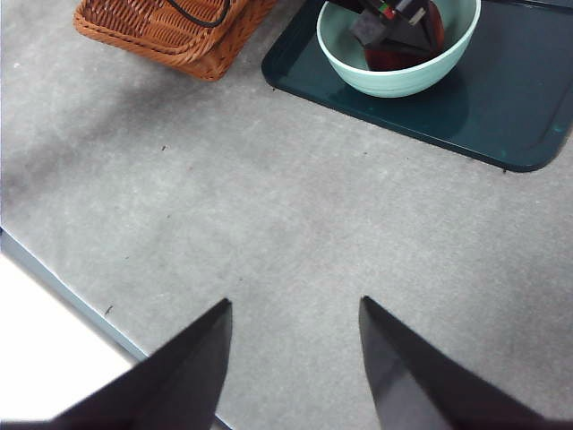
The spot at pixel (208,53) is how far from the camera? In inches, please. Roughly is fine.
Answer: 14 in
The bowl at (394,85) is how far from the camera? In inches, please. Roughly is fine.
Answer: 12 in
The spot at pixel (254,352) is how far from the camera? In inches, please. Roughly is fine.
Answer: 11 in
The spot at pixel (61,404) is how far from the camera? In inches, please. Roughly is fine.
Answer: 12 in
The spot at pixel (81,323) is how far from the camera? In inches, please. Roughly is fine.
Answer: 13 in
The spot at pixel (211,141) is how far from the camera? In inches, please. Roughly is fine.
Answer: 15 in
